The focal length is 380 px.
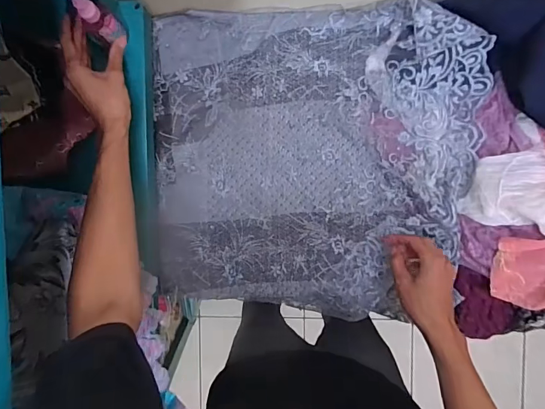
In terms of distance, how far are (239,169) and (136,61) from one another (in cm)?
24.6

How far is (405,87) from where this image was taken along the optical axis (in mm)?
630

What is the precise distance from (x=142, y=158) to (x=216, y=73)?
0.658ft

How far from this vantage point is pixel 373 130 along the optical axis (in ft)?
2.196

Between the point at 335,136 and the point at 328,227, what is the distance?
0.526 ft

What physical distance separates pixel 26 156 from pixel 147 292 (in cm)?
28.3

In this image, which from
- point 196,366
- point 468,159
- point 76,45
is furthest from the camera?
point 196,366

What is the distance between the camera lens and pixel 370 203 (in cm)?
68.7

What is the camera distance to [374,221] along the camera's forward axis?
68.9 cm

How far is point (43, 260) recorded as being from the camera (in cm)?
53.0

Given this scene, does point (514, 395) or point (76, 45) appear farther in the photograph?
point (514, 395)

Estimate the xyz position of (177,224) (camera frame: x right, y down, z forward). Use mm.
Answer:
(-170, 35, 666)

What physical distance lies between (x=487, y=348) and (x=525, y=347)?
116 mm

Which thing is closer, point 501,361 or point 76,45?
point 76,45

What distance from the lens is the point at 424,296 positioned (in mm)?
542

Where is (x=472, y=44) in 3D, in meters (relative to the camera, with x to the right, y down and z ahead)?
(0.290, -0.237, 0.588)

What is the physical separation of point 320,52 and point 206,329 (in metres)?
1.190

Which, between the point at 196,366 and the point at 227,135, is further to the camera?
the point at 196,366

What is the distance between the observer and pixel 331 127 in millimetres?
674

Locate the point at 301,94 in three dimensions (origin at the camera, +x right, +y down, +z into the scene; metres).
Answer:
(0.048, -0.191, 0.661)

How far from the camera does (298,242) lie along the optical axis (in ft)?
2.257

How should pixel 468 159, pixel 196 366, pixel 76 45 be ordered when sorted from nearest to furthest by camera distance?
pixel 76 45 < pixel 468 159 < pixel 196 366

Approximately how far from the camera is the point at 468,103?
62.1cm
